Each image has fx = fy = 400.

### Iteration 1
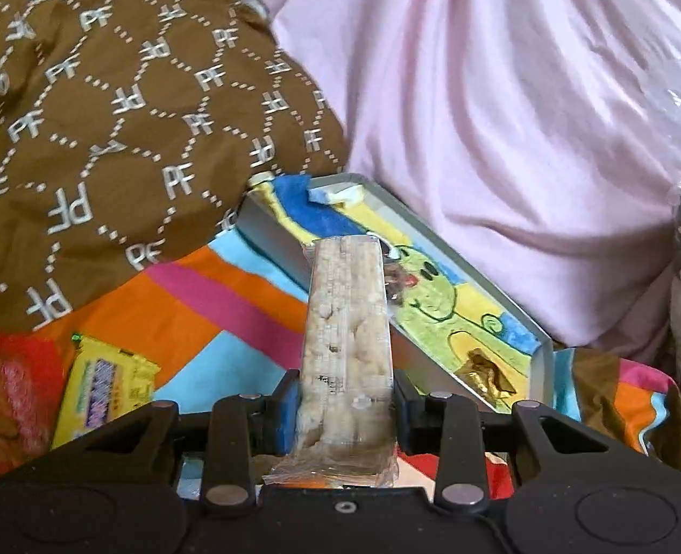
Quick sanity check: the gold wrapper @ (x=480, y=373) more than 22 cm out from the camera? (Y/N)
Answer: Y.
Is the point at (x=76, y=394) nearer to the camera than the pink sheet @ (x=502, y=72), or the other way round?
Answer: The point at (x=76, y=394).
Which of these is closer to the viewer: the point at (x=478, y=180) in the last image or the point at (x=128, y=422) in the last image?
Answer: The point at (x=128, y=422) in the last image.
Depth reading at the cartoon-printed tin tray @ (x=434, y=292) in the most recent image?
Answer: 48 cm.

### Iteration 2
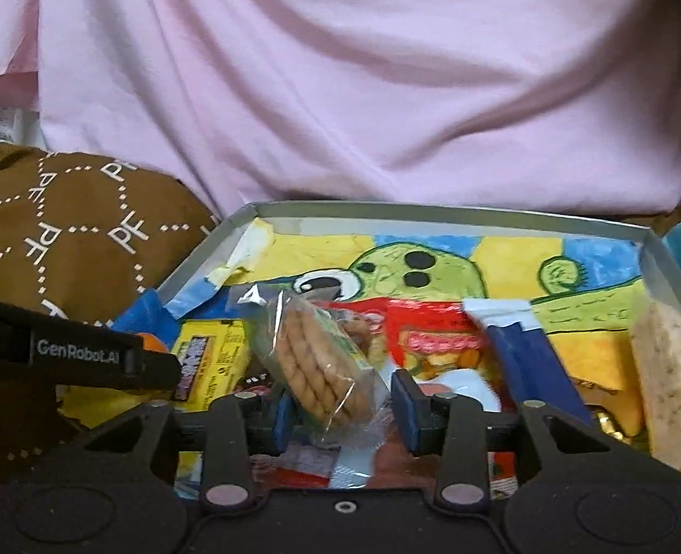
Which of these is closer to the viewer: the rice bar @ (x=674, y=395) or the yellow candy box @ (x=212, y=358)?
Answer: The rice bar.
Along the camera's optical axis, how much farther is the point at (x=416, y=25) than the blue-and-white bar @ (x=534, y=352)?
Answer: 12 cm.
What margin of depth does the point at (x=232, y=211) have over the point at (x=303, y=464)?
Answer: 20 cm.
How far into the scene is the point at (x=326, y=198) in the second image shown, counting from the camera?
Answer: 35 cm.
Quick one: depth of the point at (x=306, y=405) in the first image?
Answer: 13 cm.
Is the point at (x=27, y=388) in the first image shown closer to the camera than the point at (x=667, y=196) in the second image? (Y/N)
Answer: Y.
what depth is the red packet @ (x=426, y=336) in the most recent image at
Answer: 23 cm.
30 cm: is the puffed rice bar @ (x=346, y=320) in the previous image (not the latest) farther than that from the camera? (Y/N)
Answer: N.
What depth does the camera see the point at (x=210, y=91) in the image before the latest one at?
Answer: 37 cm.
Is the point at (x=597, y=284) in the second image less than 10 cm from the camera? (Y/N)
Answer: N.
